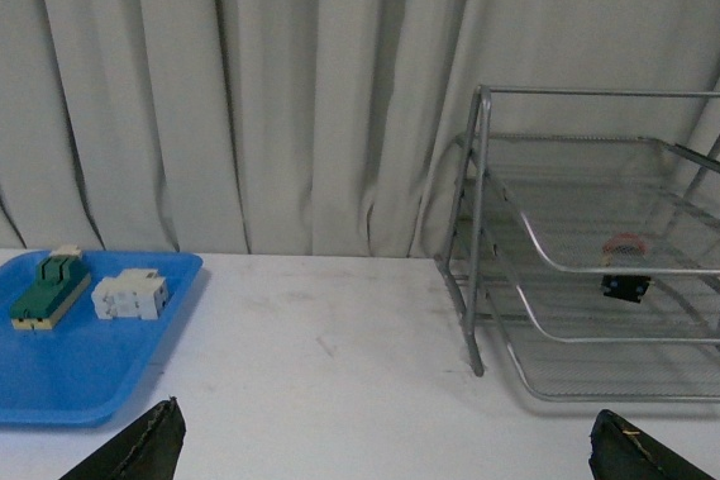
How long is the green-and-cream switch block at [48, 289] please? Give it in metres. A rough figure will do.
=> 0.12
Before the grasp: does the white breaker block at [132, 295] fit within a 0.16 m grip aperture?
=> Yes.
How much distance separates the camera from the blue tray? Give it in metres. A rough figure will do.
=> 0.54
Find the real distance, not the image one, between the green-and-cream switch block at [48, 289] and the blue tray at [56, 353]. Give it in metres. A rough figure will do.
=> 0.10
